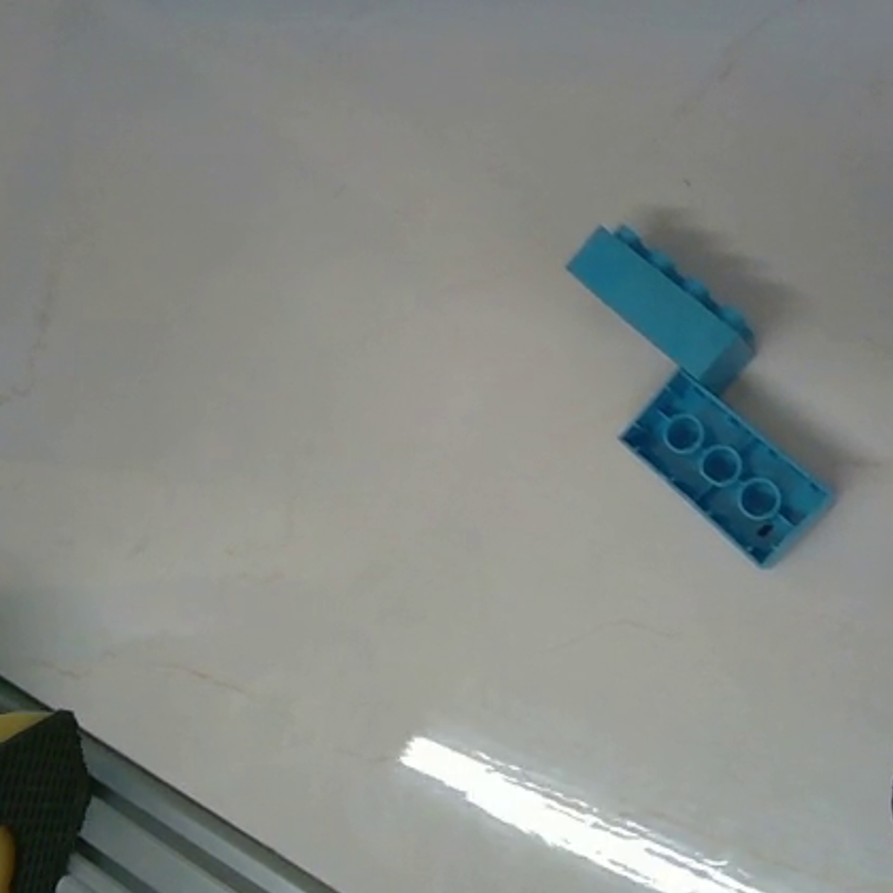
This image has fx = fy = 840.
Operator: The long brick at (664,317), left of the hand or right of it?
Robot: right
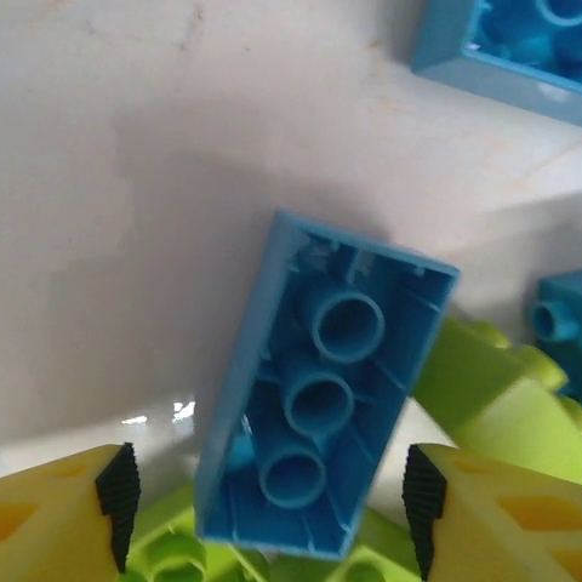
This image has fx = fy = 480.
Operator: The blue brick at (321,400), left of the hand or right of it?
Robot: right
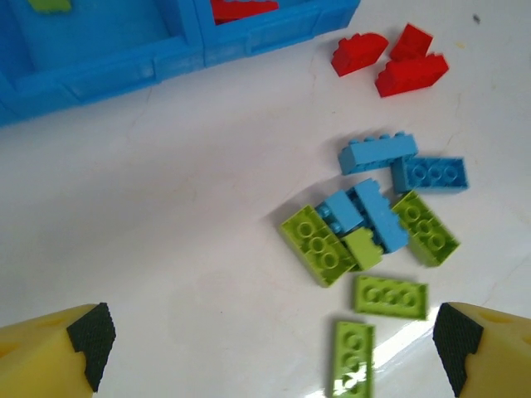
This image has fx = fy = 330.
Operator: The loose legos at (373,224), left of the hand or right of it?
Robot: right
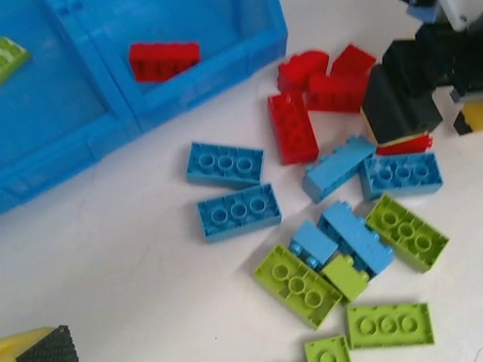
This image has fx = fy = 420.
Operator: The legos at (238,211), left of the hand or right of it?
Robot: left
